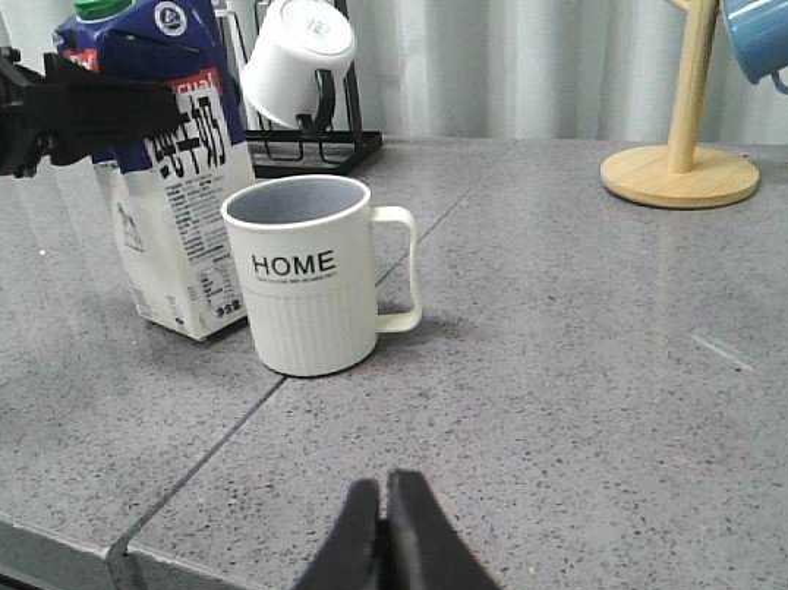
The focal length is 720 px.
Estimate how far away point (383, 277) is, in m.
0.526
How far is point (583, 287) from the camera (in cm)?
48.5
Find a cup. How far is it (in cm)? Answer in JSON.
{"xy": [300, 227], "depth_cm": 36.8}
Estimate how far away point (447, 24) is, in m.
0.767
